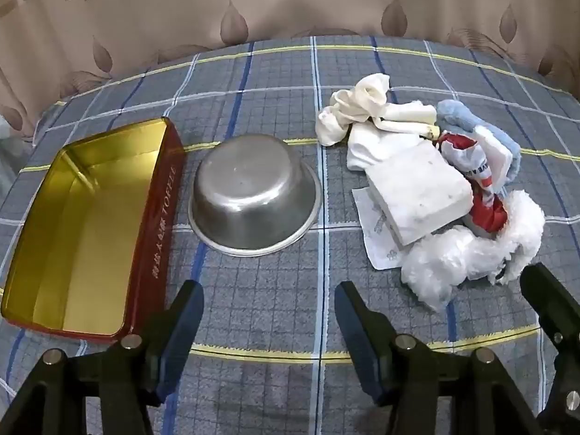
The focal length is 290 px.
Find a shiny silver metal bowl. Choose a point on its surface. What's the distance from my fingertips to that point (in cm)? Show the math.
Where the fingertips would meet: at (267, 282), depth ≈ 13.1 cm
Shiny silver metal bowl: at (254, 197), depth ≈ 21.9 cm
Ahead = object depth − fingertip depth = 21.9 − 13.1 = 8.8 cm
Right of the fingertips ≈ -1.0 cm
Down from the fingertips ≈ -4.3 cm
Distance = √(ahead² + right² + down²) = √(8.8² + (-1.0)² + (-4.3)²) = 9.8 cm
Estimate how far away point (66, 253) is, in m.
0.258
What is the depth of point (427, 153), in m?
0.207
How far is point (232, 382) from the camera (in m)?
0.174
